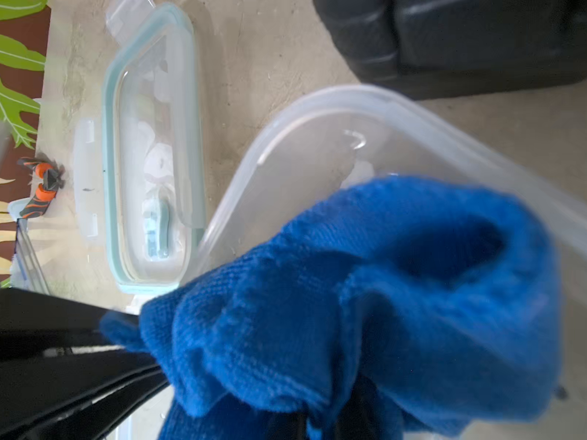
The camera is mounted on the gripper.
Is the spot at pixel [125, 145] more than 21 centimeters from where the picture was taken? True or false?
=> true
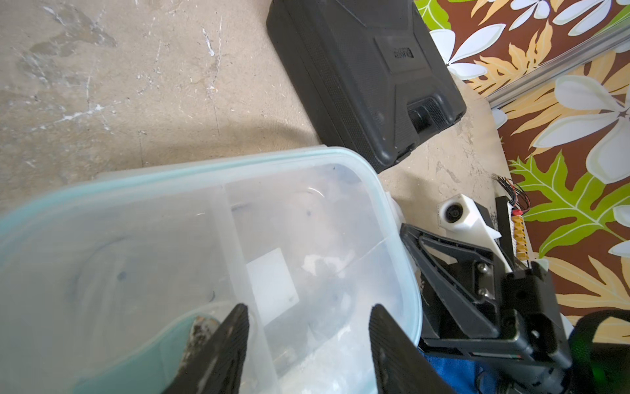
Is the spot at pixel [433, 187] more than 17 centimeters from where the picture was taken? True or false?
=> true
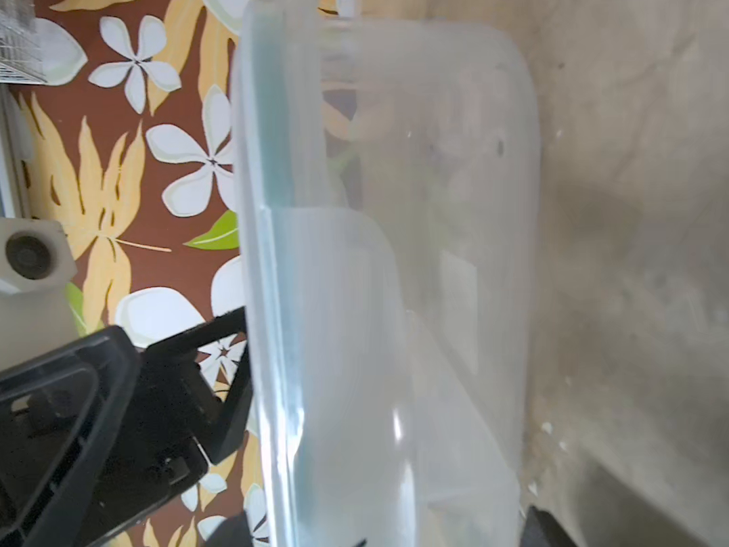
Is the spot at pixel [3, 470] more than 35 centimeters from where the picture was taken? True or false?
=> false
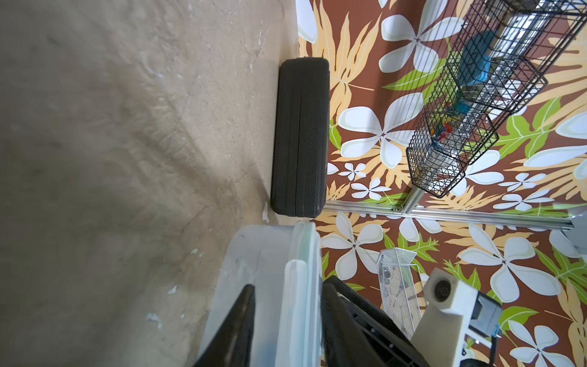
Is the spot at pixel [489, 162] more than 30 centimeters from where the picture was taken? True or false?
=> true
